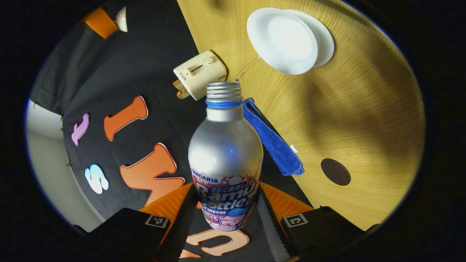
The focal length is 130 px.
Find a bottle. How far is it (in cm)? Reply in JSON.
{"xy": [224, 146], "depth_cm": 8.6}
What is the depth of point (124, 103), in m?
0.45
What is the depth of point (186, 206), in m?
0.09
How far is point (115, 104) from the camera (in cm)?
43.9
